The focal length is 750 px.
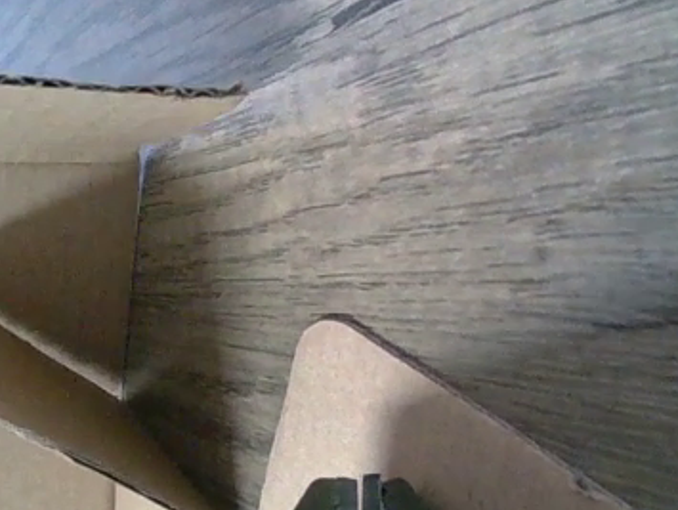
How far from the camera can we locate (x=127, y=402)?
0.577 feet

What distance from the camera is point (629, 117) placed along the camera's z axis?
0.067m

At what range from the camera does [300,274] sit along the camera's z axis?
0.113 meters

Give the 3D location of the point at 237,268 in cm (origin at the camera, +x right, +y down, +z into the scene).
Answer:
(-1.7, 0.2, 12.8)

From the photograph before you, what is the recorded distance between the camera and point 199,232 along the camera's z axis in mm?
138

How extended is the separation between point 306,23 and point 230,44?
0.022 meters

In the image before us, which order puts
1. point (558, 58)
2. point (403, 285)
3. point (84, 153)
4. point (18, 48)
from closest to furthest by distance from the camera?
point (558, 58) < point (403, 285) < point (84, 153) < point (18, 48)

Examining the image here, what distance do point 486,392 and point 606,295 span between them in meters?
0.020

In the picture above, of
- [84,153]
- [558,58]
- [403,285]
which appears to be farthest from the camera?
[84,153]

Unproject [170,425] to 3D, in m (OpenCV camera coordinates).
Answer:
(-0.035, 0.036, 0.158)

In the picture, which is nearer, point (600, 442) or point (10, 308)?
point (600, 442)

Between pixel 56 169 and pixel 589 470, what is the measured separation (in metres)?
0.110

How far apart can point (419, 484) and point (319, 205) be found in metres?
0.040

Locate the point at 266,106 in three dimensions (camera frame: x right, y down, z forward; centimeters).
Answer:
(-1.1, -2.3, 11.5)

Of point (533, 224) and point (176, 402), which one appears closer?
point (533, 224)

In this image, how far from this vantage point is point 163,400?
0.525ft

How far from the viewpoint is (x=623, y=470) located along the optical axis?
7.1 cm

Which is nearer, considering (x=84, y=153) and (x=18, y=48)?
(x=84, y=153)

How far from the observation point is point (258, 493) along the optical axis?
0.131m

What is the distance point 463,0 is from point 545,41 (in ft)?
0.041

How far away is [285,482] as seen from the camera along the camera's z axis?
0.121 m

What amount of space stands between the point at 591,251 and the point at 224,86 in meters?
0.074

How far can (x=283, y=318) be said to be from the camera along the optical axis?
118 mm
